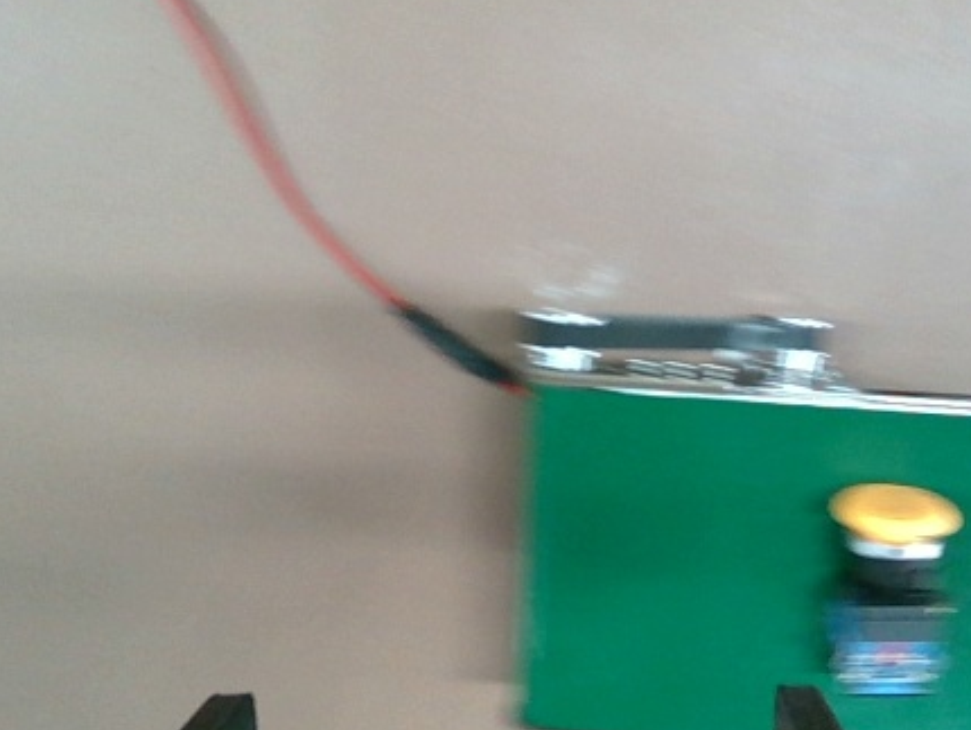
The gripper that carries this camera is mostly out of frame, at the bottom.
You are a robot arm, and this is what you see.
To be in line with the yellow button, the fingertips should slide 5 inches to the right.
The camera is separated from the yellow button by 13 inches.
